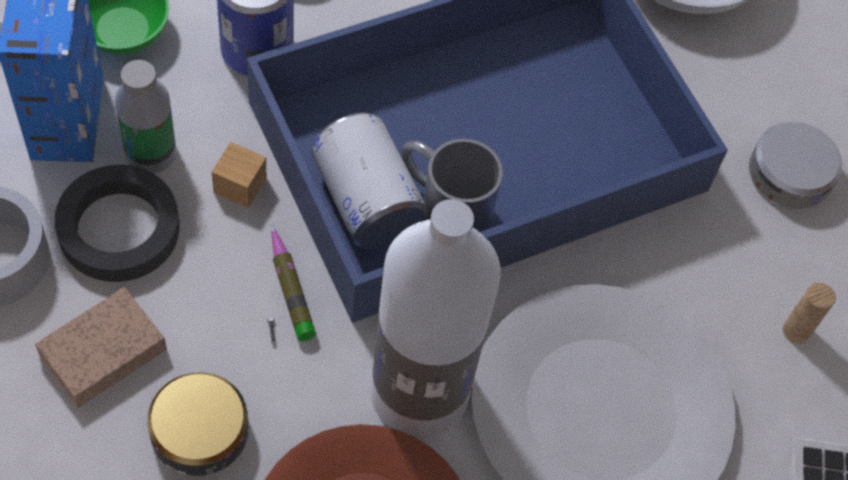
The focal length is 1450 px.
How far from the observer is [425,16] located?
1.419m

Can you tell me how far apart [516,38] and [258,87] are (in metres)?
0.290

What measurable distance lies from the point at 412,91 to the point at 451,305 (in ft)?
1.424

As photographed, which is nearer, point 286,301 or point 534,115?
point 286,301

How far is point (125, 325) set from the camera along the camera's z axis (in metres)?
1.275

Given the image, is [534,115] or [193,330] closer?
[193,330]

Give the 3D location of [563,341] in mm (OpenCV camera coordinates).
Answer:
(128, 93, 1322)

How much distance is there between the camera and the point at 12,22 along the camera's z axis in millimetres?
1244

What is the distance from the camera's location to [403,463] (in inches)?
49.13

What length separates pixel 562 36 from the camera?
4.907ft

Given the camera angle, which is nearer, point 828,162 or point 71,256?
point 71,256

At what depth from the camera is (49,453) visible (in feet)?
4.063

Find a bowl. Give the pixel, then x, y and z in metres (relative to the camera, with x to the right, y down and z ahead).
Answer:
(127, 23), at (-0.299, -0.218, 1.460)

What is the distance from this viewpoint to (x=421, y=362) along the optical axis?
113.5 cm

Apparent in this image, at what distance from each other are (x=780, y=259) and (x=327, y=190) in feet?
1.442

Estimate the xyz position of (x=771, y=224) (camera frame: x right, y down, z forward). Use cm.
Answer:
(33.8, -1.5, 140.7)

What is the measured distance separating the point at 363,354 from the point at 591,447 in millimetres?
220

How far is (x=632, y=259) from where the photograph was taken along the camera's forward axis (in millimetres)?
1376
